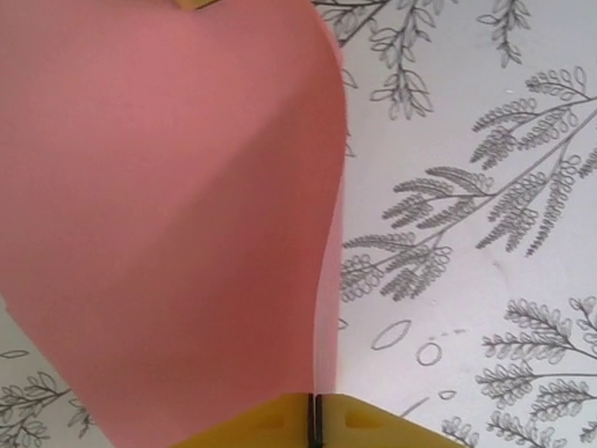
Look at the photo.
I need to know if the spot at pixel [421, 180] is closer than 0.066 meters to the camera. no
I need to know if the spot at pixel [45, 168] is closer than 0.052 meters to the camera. no
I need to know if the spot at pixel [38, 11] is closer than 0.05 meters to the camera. no
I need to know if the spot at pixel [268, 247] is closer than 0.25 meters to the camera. yes
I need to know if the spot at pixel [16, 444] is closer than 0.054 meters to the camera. no
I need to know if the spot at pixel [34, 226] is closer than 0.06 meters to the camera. no
